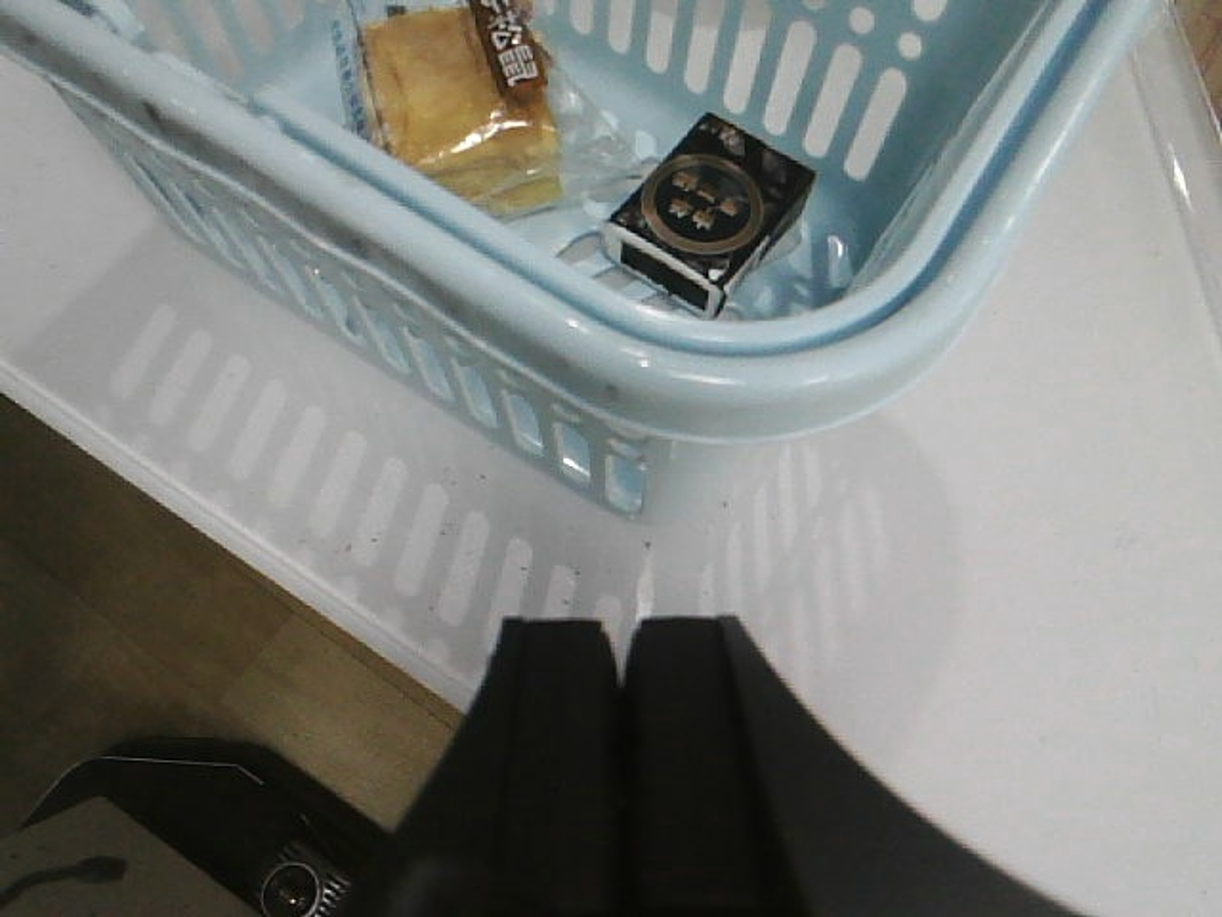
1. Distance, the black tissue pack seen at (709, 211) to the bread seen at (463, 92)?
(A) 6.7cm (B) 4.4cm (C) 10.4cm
(C) 10.4cm
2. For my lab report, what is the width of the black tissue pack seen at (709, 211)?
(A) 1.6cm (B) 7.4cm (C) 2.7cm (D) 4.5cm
(B) 7.4cm
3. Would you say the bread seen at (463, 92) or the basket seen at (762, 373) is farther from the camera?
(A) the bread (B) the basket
(A) the bread
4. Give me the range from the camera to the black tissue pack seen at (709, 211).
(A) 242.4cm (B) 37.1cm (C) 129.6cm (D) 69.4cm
(B) 37.1cm
